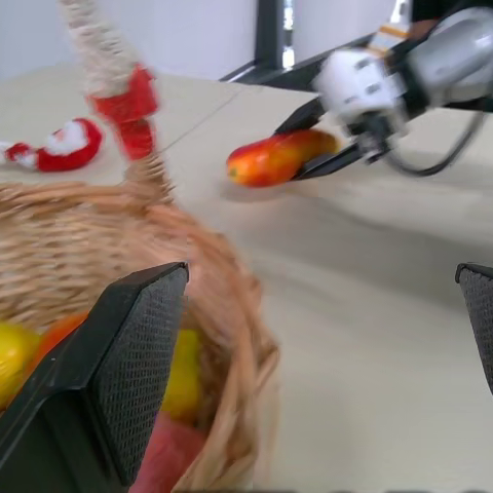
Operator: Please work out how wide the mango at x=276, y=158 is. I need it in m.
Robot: 0.043 m or so.
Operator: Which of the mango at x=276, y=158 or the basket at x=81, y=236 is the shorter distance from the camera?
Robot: It's the basket.
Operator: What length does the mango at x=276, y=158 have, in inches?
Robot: Probably 4.2 in.
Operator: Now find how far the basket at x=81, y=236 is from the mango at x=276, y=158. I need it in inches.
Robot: My estimate is 7.4 in.
